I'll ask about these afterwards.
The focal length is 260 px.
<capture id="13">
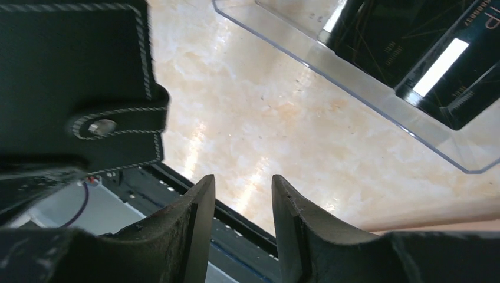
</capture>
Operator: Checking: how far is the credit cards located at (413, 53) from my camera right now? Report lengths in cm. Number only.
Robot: 17.7
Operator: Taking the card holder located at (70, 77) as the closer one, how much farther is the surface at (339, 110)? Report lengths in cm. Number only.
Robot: 13.7
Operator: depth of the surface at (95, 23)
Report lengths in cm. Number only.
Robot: 8.4
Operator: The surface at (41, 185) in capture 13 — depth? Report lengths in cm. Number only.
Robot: 11.9
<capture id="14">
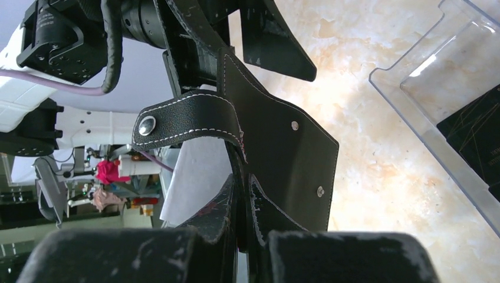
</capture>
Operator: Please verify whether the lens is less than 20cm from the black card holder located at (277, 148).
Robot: yes
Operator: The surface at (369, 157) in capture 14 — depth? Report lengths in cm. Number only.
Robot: 33.0
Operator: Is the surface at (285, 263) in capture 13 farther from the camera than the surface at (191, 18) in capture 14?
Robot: no
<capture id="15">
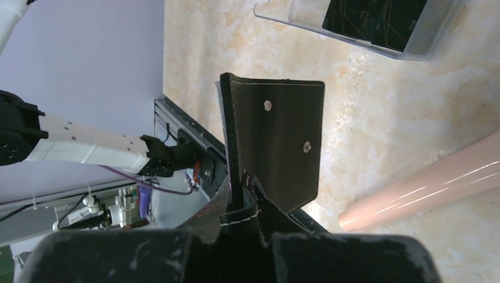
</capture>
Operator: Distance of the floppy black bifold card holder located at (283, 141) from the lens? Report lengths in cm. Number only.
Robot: 17.0
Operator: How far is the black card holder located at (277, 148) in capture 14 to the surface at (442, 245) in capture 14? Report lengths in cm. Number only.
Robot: 23.2
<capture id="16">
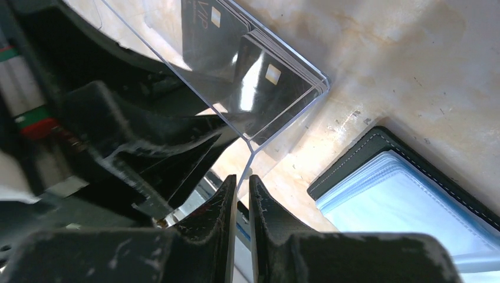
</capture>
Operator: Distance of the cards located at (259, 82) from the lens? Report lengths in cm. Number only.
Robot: 14.8
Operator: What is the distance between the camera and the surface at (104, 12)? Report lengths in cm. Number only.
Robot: 33.6
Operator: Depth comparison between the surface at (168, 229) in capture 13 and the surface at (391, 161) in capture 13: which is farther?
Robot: surface at (391, 161) in capture 13
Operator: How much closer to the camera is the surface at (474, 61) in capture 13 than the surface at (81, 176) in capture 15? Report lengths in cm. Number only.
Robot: 65.4
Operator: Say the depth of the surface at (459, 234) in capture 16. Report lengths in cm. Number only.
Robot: 11.9
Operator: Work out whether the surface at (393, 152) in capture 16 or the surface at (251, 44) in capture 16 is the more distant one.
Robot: surface at (251, 44) in capture 16
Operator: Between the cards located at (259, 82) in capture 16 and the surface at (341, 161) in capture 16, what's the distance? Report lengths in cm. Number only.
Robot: 6.9
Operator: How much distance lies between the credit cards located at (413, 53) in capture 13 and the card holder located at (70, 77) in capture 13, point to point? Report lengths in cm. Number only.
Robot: 20.3
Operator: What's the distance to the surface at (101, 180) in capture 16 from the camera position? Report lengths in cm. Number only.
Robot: 8.9
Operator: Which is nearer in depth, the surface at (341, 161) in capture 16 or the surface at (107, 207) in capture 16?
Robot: surface at (107, 207) in capture 16
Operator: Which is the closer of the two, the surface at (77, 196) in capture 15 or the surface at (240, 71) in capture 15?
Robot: surface at (240, 71) in capture 15
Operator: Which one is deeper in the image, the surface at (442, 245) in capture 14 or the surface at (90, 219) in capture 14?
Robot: surface at (90, 219) in capture 14
